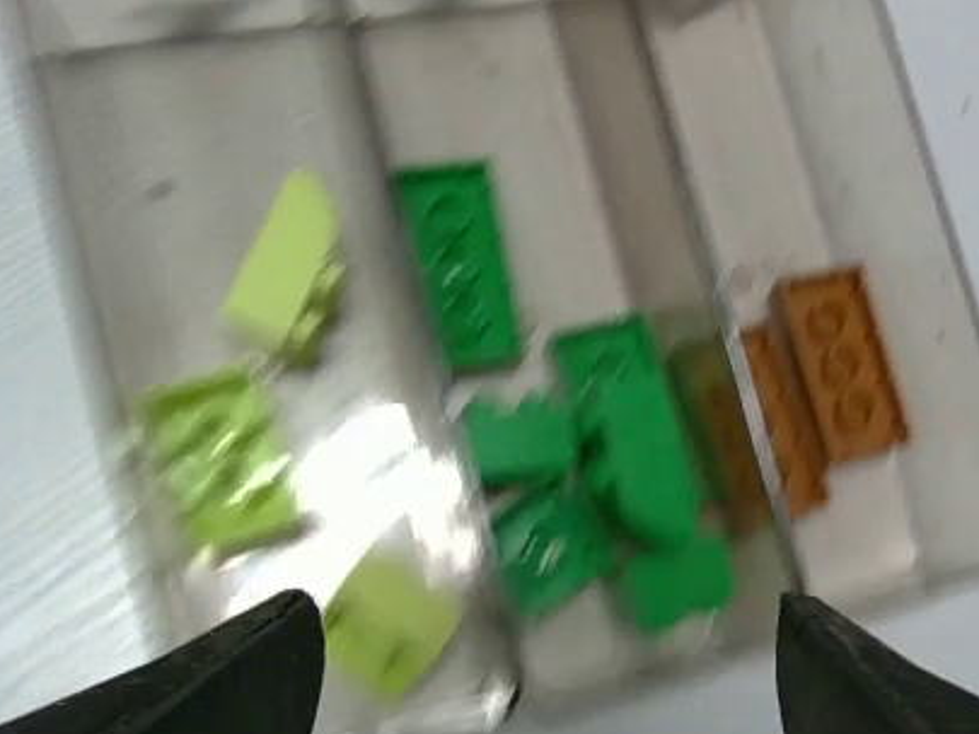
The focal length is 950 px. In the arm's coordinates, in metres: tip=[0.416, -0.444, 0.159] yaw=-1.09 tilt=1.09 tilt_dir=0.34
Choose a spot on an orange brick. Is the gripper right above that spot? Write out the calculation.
Orange brick: pixel (825, 307)
Where the gripper would land: (455, 645)
Gap right in the image ≈ 0.122 m
Gap up in the image ≈ 0.115 m
Image right, in the arm's axes = (cos(yaw), sin(yaw)) = (cos(-1.09), sin(-1.09)) = (0.462, -0.887)
Image up, in the arm's axes = (-sin(yaw), cos(yaw)) = (0.887, 0.462)
Move = gap right * image right + gap up * image up = 0.122 * (0.462, -0.887) + 0.115 * (0.887, 0.462) = (0.158, -0.055) m
Goal = tip + move = (0.416, -0.444) + (0.158, -0.055) = (0.574, -0.499) m
Distance to move = sqrt(0.158^2 + (-0.055)^2) = 0.167 m
Lined up (within 0.02 m)? 0.167 >= 0.02, so no
